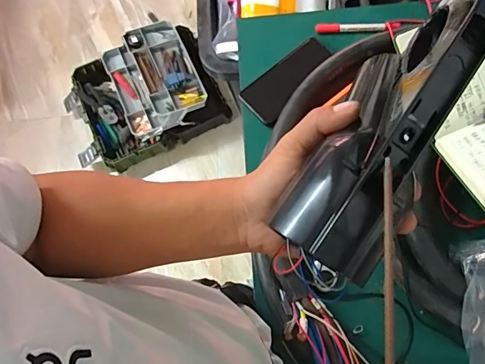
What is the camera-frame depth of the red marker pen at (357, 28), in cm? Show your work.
Opposite edges: (314, 29), (398, 26)
True size parallel to the image plane ≈ 14.0 cm
Apparent size = √((398 − 314)² + (29 − 26)²) = 84 px
Focal length ≈ 400 px
Distance = focal length × true size ÷ apparent size = 400 × 14.0 ÷ 84 = 66.7 cm
